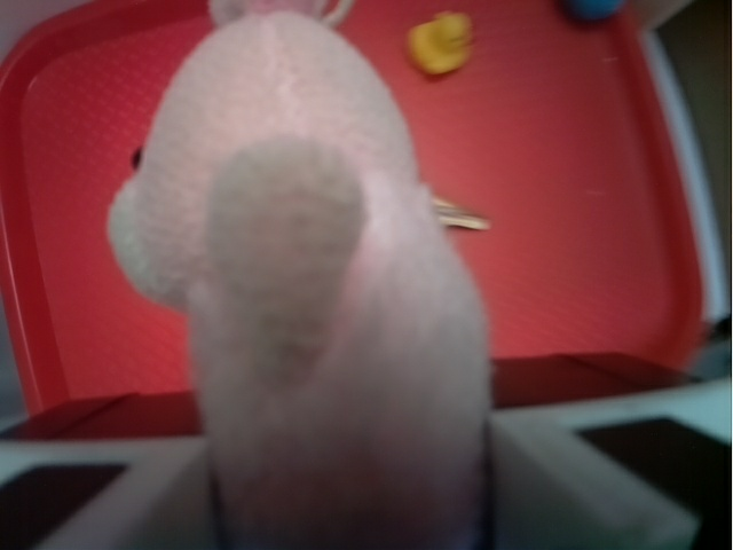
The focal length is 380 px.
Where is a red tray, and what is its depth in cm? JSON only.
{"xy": [543, 136], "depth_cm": 22.0}
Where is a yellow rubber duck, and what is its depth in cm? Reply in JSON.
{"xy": [439, 42], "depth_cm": 20.2}
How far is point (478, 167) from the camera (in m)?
0.217
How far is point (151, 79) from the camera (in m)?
0.208
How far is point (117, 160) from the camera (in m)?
0.207
